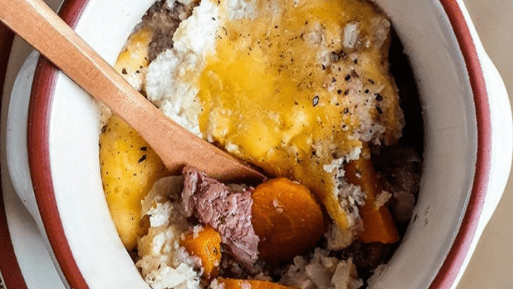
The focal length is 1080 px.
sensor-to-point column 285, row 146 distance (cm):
38
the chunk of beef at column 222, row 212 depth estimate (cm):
38
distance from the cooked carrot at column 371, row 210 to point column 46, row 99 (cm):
12
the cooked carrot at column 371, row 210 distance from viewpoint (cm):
38
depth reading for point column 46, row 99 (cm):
34
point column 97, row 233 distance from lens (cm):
36
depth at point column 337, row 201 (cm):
38
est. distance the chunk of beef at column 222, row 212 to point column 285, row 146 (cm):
3
